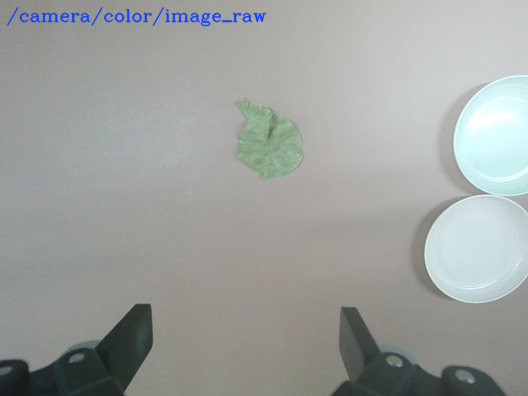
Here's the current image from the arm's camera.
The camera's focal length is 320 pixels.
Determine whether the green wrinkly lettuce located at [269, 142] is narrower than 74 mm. no
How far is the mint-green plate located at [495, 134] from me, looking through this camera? The photo places the mint-green plate located at [495, 134] at a depth of 543 mm.
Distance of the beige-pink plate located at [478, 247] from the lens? From the lens, the beige-pink plate located at [478, 247] is about 573 mm away.
